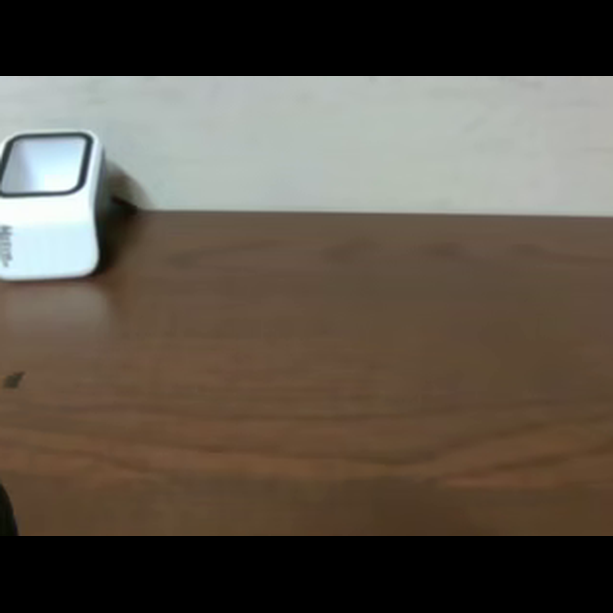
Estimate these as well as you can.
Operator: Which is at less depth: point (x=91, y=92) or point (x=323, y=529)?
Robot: Point (x=323, y=529) is closer to the camera.
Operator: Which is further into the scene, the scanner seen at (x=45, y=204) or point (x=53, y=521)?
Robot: The scanner seen at (x=45, y=204) is deeper.
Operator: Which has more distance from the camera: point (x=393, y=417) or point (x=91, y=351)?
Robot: Point (x=91, y=351) is more distant.
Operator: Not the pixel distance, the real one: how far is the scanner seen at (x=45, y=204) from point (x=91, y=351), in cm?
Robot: It comes to 13.2 cm.
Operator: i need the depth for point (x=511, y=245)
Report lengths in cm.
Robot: I'd say 54.6 cm.
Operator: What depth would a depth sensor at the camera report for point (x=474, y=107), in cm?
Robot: 55.8 cm, roughly.
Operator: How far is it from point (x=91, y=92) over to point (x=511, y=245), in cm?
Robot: It comes to 39.9 cm.
